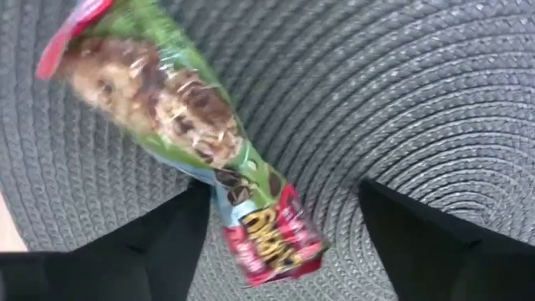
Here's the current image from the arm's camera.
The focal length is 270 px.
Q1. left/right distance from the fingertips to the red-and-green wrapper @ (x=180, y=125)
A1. Left 3.3 cm.

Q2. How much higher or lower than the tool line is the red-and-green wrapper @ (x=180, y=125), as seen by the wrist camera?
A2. Up 3.7 cm.

